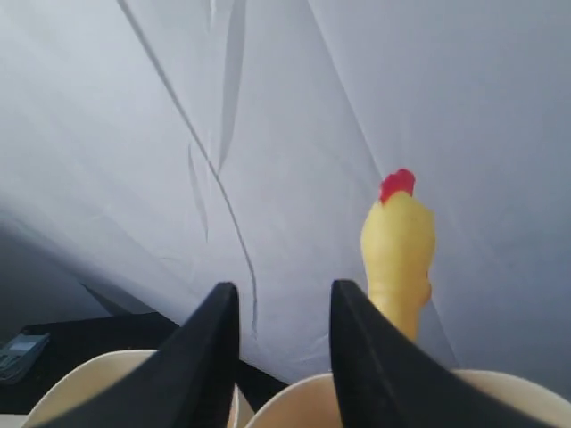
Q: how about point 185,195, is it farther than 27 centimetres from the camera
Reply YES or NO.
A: YES
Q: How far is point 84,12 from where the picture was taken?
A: It's 34.9 centimetres away.
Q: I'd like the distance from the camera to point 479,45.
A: Maybe 28.9 centimetres.
